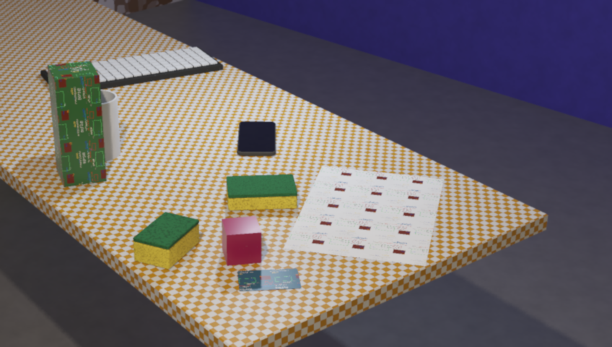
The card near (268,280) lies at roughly 1.46 meters from the camera.
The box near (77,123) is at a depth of 1.67 meters.
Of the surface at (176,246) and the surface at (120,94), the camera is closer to the surface at (176,246).
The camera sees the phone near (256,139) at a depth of 1.89 meters.
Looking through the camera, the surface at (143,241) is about 1.48 meters away.
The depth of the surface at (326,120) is 1.99 meters.
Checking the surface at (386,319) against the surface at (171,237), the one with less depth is the surface at (171,237).
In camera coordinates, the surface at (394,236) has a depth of 1.58 meters.
